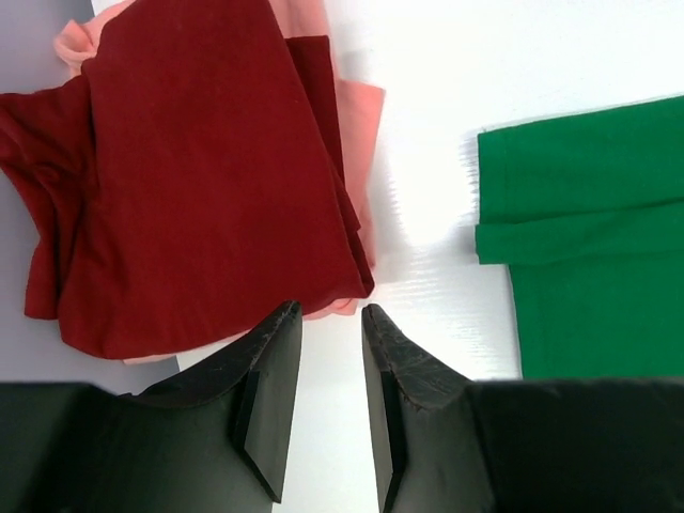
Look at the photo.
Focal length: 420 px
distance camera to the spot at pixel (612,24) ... 21.8cm
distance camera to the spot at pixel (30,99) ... 27.7cm
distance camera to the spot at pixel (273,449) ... 10.1cm
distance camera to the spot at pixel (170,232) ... 27.5cm
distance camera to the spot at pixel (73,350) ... 31.7cm
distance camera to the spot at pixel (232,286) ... 25.4cm
